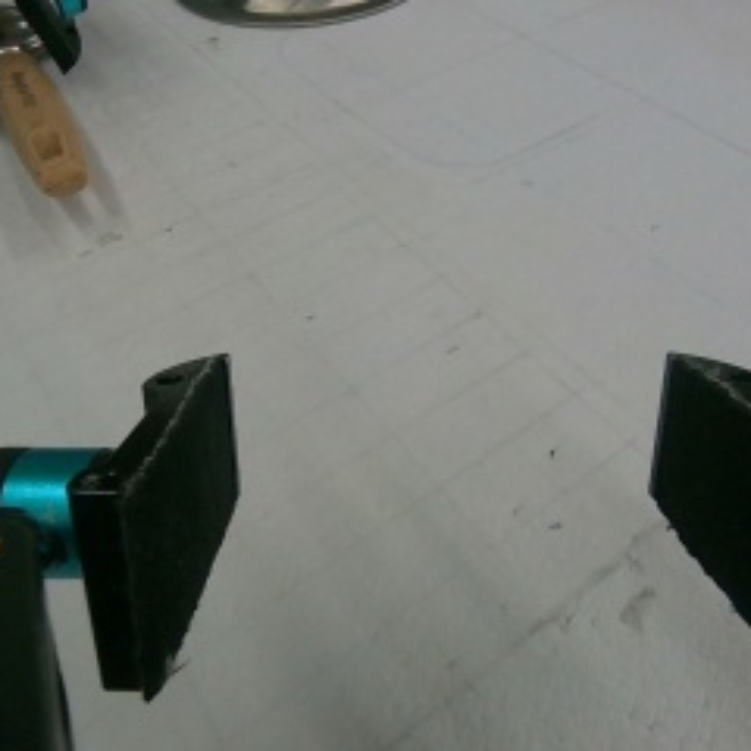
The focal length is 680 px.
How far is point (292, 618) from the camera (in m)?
0.151
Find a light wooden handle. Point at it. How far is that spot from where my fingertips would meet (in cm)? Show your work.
Where the fingertips would meet: at (429, 414), depth ≈ 11.2 cm
Light wooden handle: at (35, 120), depth ≈ 24.2 cm
Ahead = object depth - fingertip depth = 24.2 - 11.2 = 13.0 cm
Right of the fingertips ≈ -13.0 cm
Down from the fingertips ≈ -9.7 cm
Distance = sqrt(ahead^2 + right^2 + down^2) = sqrt(13.0^2 + (-13.0)^2 + (-9.7)^2) = 20.8 cm
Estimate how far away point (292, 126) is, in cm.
27.6
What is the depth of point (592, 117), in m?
0.271
